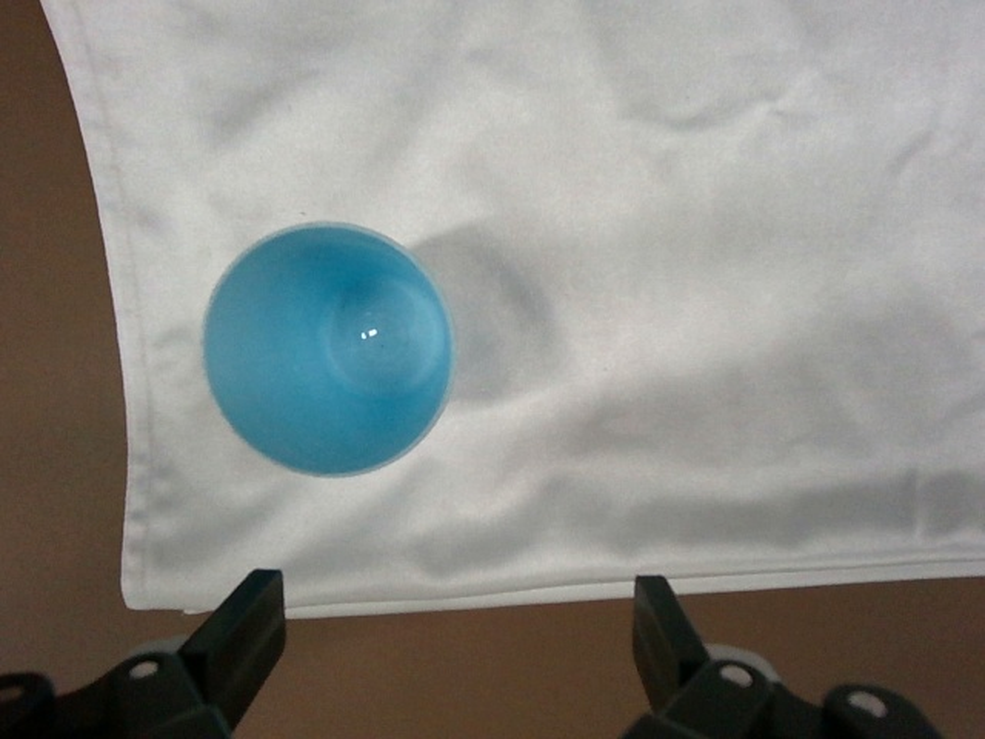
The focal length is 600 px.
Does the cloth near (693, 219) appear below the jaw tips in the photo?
No.
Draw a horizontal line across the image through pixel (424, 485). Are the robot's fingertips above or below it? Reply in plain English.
The robot's fingertips appear below pixel (424, 485) in the image.
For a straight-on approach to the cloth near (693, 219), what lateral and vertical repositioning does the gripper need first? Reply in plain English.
0.093 meters to the right and 0.120 meters up to line up with the cloth.
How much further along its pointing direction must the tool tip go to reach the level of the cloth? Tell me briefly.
Looks like 0.097 meters.
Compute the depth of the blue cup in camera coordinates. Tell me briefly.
Around 0.258 meters.
